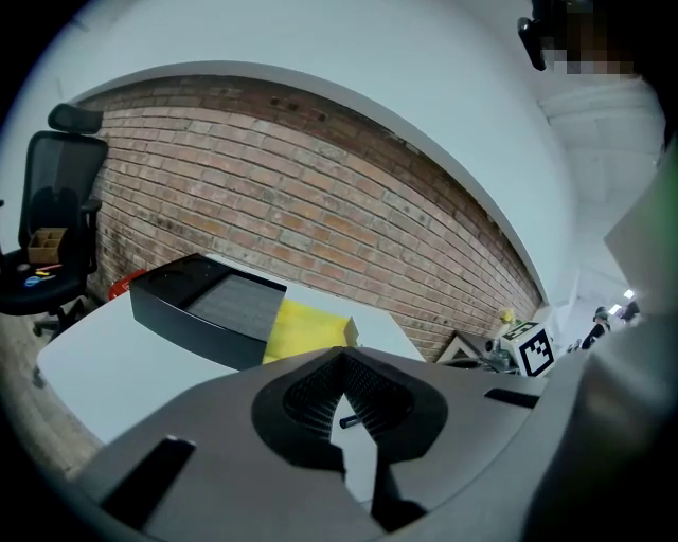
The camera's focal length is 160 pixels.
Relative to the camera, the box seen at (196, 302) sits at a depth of 21.0 cm.
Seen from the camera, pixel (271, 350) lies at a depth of 26.6 cm.
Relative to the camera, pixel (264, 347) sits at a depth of 19.8 cm.
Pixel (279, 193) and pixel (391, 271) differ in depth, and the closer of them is pixel (279, 193).
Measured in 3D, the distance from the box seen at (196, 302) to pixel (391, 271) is 65.1 cm.
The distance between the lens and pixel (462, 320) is 87.4 cm.
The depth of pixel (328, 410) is 7.7 cm.
